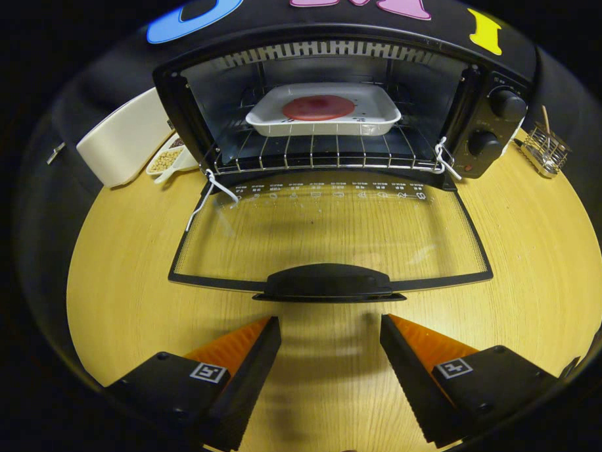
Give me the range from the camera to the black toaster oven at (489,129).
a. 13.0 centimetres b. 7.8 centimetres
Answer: a
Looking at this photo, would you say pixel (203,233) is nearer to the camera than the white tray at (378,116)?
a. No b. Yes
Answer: a
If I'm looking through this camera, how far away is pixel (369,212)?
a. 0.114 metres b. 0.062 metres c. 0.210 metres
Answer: c
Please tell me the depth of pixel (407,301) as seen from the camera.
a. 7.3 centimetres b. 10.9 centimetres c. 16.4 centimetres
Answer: c
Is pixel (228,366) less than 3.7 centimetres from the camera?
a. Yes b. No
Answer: b
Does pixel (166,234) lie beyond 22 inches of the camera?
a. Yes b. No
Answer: b
